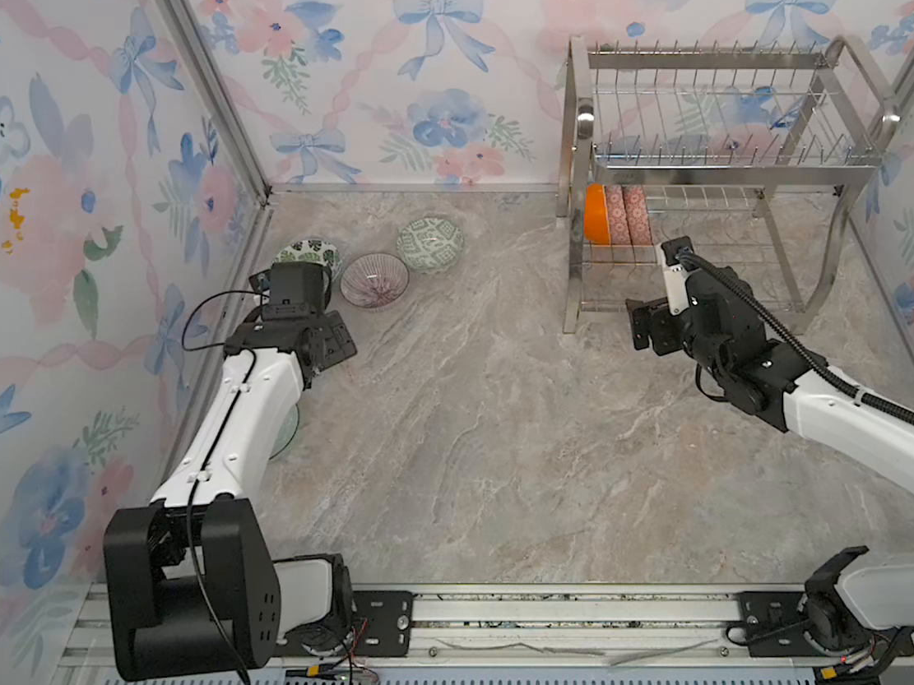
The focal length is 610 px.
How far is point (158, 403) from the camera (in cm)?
92.4
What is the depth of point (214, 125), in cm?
109.6
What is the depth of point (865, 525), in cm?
83.7
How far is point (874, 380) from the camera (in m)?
0.972
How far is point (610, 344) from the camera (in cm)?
101.0
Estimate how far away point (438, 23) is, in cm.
100.0
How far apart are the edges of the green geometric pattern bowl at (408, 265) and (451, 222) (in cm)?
10.8
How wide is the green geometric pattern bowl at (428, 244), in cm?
11.3
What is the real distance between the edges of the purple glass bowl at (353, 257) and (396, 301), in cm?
10.5
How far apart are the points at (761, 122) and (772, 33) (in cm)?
17.4
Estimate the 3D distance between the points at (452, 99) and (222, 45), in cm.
39.0
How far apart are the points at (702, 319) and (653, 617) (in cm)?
40.5
